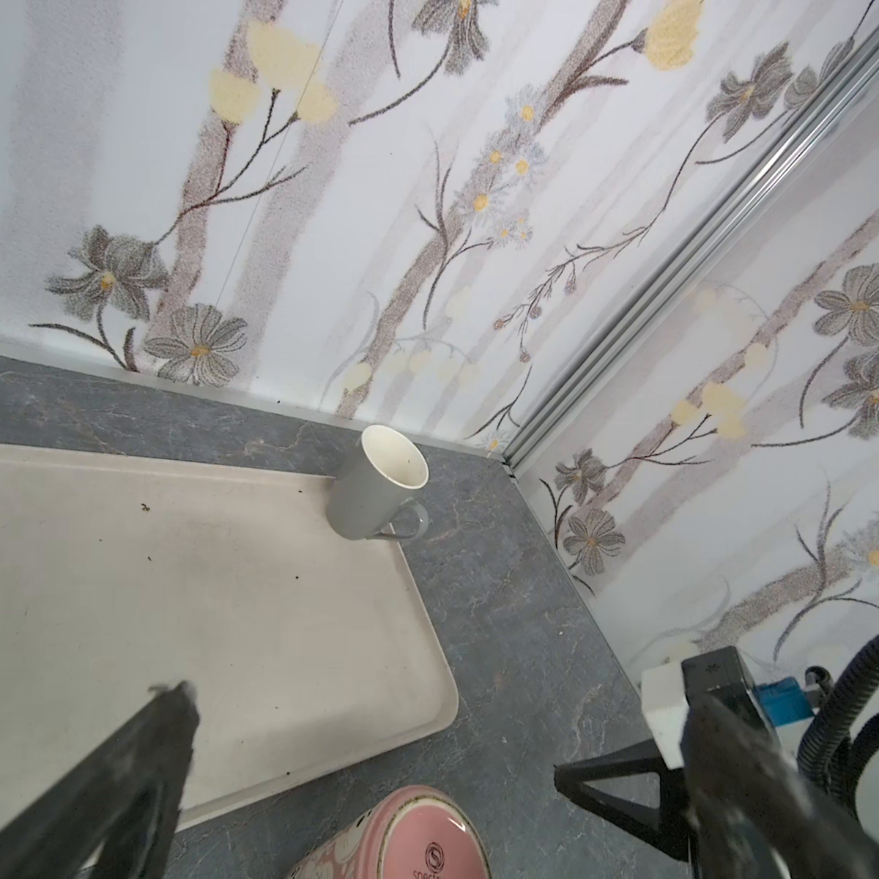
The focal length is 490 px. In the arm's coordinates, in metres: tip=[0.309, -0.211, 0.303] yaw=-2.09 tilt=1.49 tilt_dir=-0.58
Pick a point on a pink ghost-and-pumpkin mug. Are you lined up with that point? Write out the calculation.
Pink ghost-and-pumpkin mug: at (413, 837)
Going straight down, the gripper lands: below the image
Gap right in the image ≈ 0.113 m
Gap up in the image ≈ 0.058 m
Image right, in the arm's axes = (cos(yaw), sin(yaw)) = (cos(-2.09), sin(-2.09)) = (-0.496, -0.868)
Image up, in the arm's axes = (-sin(yaw), cos(yaw)) = (0.868, -0.496)
Move = gap right · image right + gap up · image up = 0.113 · (-0.496, -0.868) + 0.058 · (0.868, -0.496) = (-0.006, -0.127) m
Target = tip + move = (0.309, -0.211) + (-0.006, -0.127) = (0.303, -0.338) m
Length of the move = √((-0.006)² + (-0.127)²) = 0.127 m
Lined up (within 0.02 m)? 0.127 ≥ 0.02, so no
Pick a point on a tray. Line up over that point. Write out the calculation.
Tray: at (110, 575)
Going straight down, the gripper lands: below the image
Gap right in the image ≈ -0.085 m
Gap up in the image ≈ 0.204 m
Image right, in the arm's axes = (cos(yaw), sin(yaw)) = (cos(-2.09), sin(-2.09)) = (-0.496, -0.868)
Image up, in the arm's axes = (-sin(yaw), cos(yaw)) = (0.868, -0.496)
Move = gap right · image right + gap up · image up = -0.085 · (-0.496, -0.868) + 0.204 · (0.868, -0.496) = (0.219, -0.027) m
Target = tip + move = (0.309, -0.211) + (0.219, -0.027) = (0.528, -0.238) m
Length of the move = √(0.219² + (-0.027)²) = 0.221 m
Lined up to begin with (within 0.02 m)? 0.221 ≥ 0.02, so no
